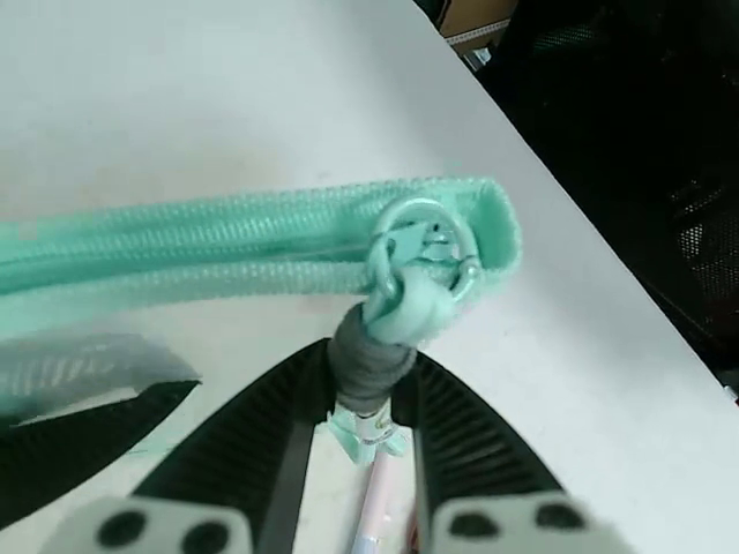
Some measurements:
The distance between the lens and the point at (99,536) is 7.1 cm.
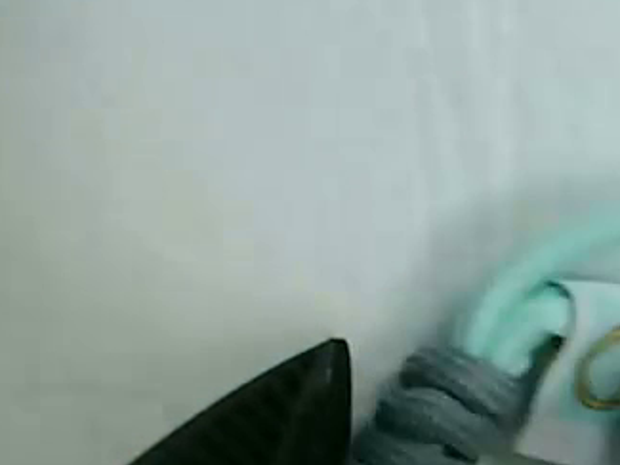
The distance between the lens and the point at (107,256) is 14.8 cm.
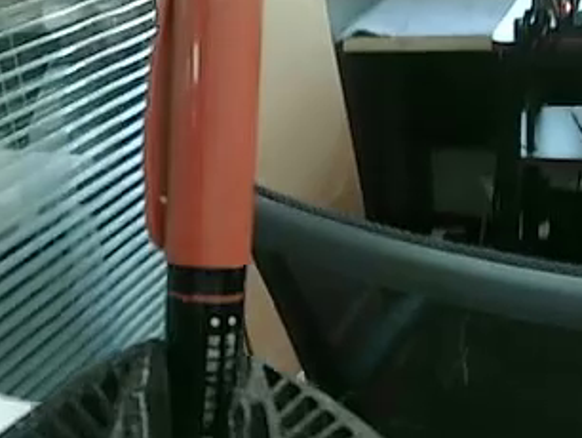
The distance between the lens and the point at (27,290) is 103.3 cm.
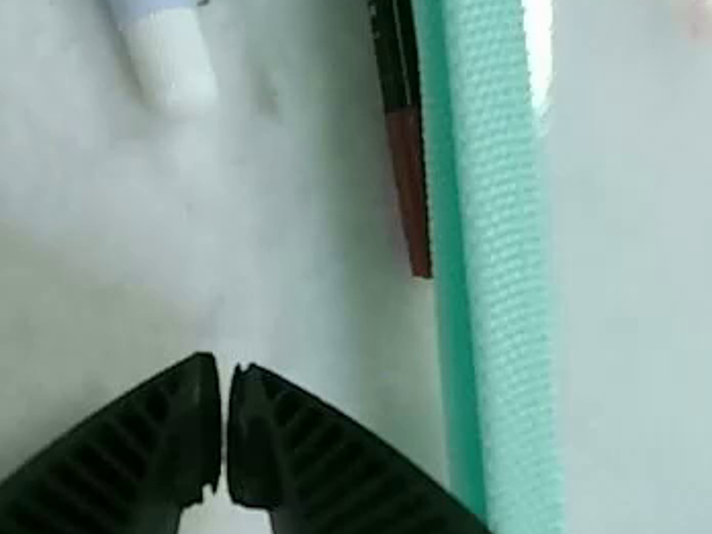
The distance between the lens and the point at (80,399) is 15.3 cm.
